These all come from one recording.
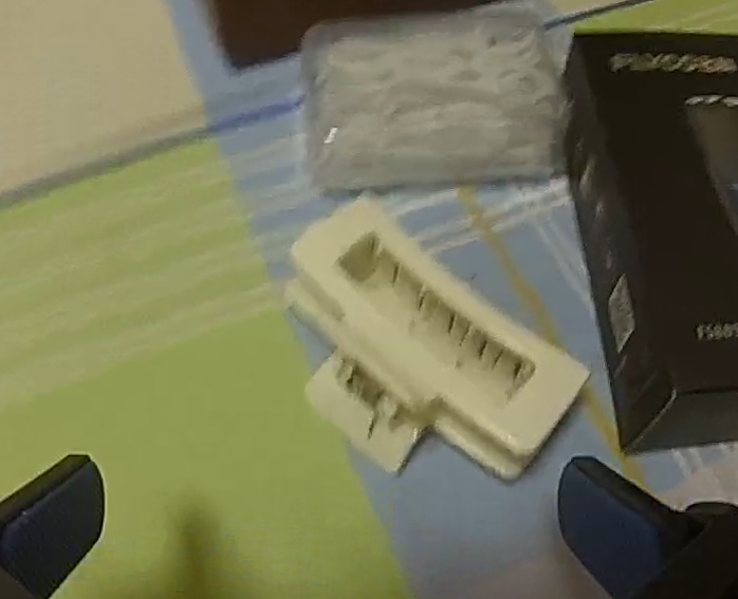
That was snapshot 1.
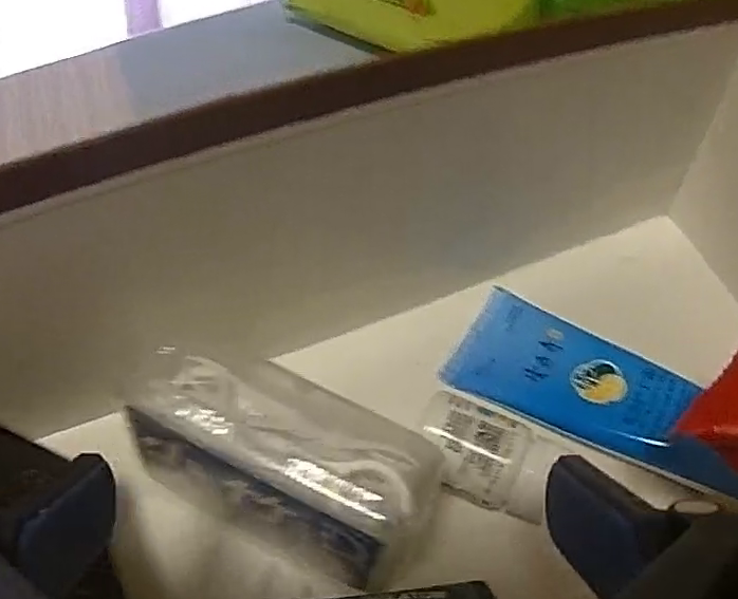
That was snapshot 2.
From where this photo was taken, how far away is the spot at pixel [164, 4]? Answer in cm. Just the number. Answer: 124.0
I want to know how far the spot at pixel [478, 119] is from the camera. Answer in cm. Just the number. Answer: 21.7
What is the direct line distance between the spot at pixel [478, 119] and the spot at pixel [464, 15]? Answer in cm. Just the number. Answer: 13.8
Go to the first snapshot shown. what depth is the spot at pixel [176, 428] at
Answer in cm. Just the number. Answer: 22.3
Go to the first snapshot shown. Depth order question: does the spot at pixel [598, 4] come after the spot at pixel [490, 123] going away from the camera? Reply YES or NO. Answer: YES
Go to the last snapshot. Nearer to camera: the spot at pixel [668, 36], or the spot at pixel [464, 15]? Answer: spot at pixel [668, 36]
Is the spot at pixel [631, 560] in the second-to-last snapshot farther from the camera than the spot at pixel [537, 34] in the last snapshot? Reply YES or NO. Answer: NO
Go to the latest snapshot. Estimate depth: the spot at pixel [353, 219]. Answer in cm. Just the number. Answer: 22.7
